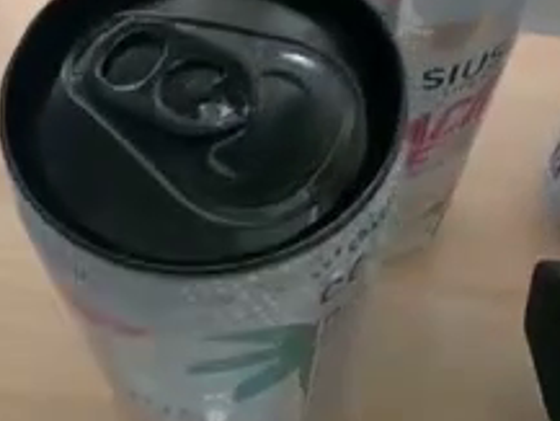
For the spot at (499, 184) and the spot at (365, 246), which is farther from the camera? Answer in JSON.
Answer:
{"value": "spot at (499, 184)"}
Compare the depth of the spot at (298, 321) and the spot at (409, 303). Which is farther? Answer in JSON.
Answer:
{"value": "spot at (409, 303)"}
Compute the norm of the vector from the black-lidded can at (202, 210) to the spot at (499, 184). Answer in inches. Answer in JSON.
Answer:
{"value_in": 7.7}
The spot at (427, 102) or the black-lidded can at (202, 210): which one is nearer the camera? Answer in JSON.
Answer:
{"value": "black-lidded can at (202, 210)"}
